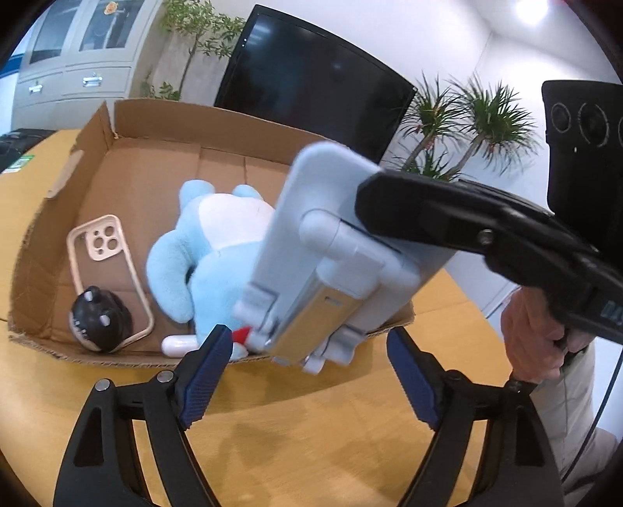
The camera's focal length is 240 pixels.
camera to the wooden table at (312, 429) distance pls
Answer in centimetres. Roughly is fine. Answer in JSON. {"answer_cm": 22}
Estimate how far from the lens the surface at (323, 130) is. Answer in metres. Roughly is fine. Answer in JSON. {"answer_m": 1.17}
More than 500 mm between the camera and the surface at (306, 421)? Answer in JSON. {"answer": false}
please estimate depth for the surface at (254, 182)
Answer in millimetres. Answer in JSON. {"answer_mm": 375}
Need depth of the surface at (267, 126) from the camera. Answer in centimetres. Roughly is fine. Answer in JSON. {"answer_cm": 36}
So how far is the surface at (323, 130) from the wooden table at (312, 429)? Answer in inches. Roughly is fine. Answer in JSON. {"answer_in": 51}
